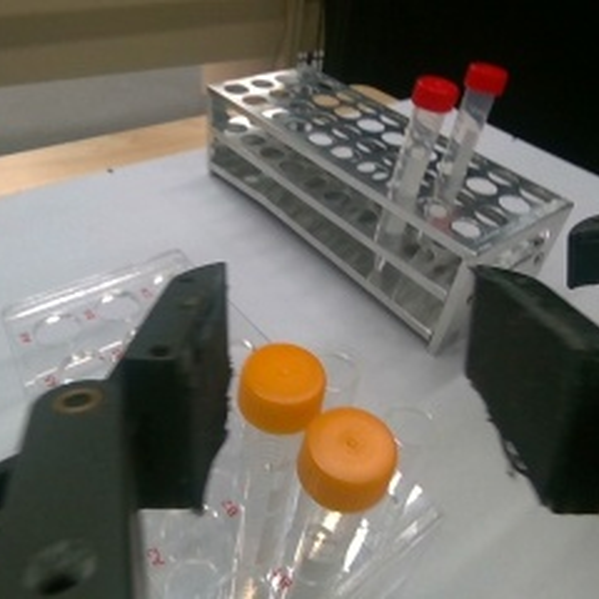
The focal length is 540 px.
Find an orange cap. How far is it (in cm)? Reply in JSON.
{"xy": [348, 455], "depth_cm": 11.4}
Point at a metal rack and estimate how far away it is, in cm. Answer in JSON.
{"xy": [308, 138], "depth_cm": 34.6}
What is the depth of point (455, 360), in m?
0.31
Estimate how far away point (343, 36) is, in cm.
141.5
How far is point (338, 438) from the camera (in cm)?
11.7
